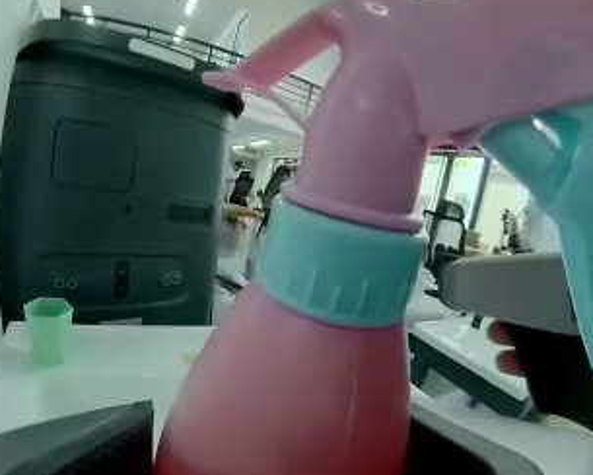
the spot at 247,468 distance from lens (centimeters):
6.3
closer: the spot at 341,427 or the spot at 80,49:
spot at 341,427
the spot at 203,304 camera distance (centimeters):
74.2
farther from lens, the spot at 26,104 or the spot at 409,129:
spot at 26,104
range to the spot at 249,398 (centimeters):
6.6
Euclidean the spot at 341,427–the spot at 247,468 (centimeters):
2.7
